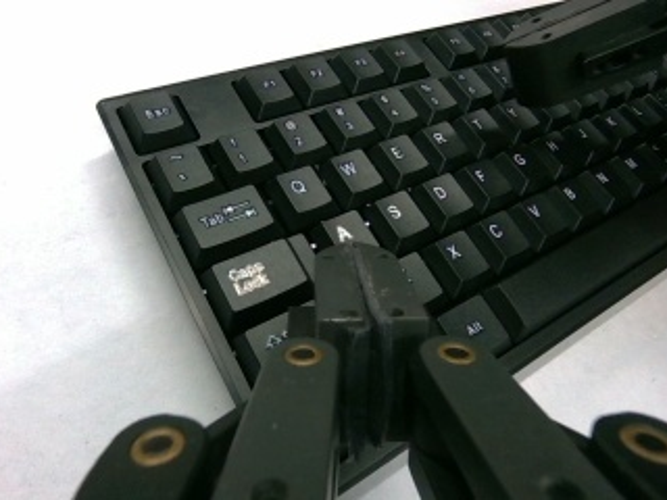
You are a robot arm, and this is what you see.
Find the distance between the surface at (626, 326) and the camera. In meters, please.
0.163 meters
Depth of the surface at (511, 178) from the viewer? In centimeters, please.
16.0 centimeters
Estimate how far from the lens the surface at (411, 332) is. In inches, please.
3.0 inches
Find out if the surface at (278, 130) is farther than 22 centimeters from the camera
no
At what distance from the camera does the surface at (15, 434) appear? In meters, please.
0.102 meters
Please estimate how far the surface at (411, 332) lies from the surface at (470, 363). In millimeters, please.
11 millimeters
